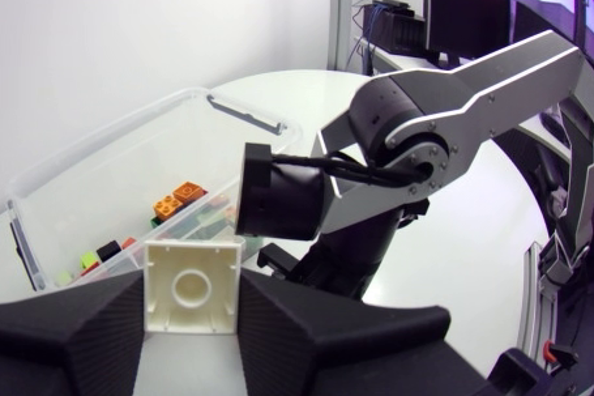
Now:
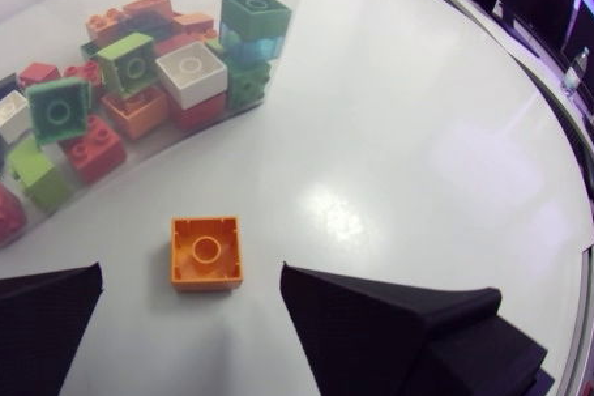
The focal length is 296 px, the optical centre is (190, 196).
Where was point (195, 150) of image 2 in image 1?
hidden
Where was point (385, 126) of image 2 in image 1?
hidden
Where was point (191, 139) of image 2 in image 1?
hidden
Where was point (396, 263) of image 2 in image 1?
hidden
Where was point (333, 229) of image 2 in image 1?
hidden
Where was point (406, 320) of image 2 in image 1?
on the gripper
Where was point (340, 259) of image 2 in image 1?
hidden
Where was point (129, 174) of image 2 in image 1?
hidden
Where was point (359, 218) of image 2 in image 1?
hidden
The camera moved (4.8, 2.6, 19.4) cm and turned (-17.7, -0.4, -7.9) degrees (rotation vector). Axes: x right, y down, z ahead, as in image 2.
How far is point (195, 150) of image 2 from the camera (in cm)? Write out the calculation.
Same point in image 1: hidden, so can't triangulate
Depth ≈ 18.8 cm
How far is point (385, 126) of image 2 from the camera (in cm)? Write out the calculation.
Same point in image 1: hidden, so can't triangulate
Depth ≈ 19.5 cm
